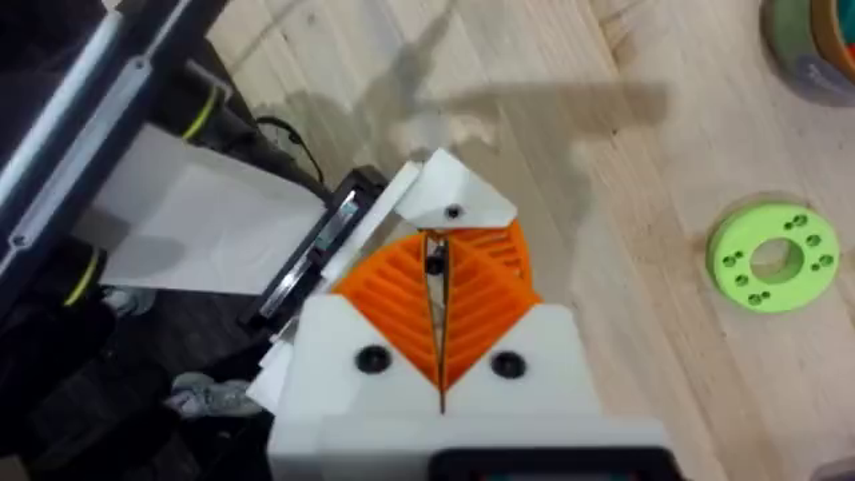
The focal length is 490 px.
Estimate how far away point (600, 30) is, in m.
0.375
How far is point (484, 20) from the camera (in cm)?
38.5
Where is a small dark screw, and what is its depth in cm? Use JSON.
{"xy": [372, 358], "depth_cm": 11.9}
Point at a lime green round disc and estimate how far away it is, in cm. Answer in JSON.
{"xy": [779, 291], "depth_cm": 38.5}
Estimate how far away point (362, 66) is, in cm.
40.8
